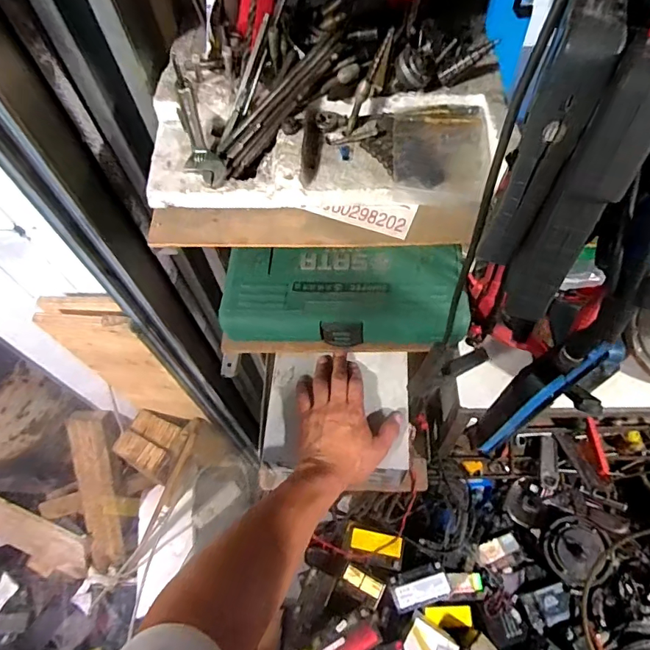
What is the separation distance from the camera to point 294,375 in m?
0.703

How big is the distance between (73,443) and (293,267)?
3.148 feet

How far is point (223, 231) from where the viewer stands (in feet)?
1.177

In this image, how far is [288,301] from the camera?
54.1 centimetres

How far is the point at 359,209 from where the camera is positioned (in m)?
0.362

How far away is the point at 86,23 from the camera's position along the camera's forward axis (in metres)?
0.382

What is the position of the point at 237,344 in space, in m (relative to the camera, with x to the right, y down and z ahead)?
(-0.108, 0.024, 0.567)

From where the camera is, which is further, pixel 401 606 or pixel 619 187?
pixel 401 606

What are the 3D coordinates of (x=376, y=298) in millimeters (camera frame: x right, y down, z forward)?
(59, -30, 528)

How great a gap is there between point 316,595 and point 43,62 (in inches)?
47.24

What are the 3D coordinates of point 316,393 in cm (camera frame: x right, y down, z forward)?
(-1.2, 9.6, 65.1)

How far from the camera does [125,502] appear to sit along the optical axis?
4.297ft

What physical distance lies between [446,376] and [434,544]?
0.962 m

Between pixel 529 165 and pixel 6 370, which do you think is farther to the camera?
pixel 6 370

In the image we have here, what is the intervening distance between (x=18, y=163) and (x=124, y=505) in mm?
1131

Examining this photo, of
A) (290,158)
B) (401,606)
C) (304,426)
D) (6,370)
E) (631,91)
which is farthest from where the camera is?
(401,606)

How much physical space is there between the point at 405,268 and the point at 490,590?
1.126 m

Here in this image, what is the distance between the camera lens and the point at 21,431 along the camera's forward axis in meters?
1.120

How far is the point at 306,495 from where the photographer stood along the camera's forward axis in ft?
1.671

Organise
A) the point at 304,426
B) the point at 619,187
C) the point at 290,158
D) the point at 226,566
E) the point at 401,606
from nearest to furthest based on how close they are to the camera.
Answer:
1. the point at 619,187
2. the point at 290,158
3. the point at 226,566
4. the point at 304,426
5. the point at 401,606

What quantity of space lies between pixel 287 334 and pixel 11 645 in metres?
1.357

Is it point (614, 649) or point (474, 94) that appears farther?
point (614, 649)

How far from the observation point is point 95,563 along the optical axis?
4.275ft
